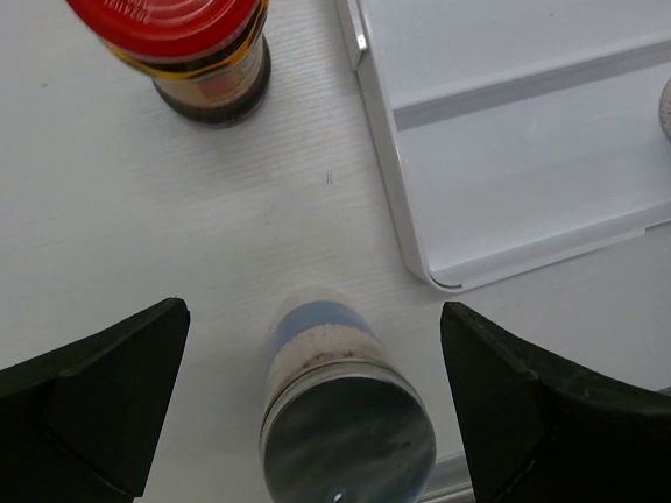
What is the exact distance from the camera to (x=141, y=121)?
0.267m

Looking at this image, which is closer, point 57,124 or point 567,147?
point 57,124

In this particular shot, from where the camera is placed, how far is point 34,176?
0.862 feet

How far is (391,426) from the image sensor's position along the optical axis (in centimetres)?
14.4

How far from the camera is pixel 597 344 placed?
318 millimetres

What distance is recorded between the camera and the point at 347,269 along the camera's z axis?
29.1 cm

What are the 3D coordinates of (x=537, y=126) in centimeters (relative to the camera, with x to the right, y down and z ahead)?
(12.9, -8.0, 29.3)

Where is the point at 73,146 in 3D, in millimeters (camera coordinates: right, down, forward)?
(-153, -62, 264)

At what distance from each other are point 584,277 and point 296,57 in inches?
9.37

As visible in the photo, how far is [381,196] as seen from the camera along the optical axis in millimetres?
289

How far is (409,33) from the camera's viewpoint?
10.84 inches

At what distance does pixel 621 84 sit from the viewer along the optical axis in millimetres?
298

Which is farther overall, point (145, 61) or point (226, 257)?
point (226, 257)

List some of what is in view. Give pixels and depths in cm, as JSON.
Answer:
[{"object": "red-lidded jar", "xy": [188, 36], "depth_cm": 14.1}]

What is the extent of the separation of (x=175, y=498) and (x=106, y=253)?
0.165 m

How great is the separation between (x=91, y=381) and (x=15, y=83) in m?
0.244

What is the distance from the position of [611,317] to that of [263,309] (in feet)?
0.784

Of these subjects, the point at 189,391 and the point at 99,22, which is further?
the point at 189,391
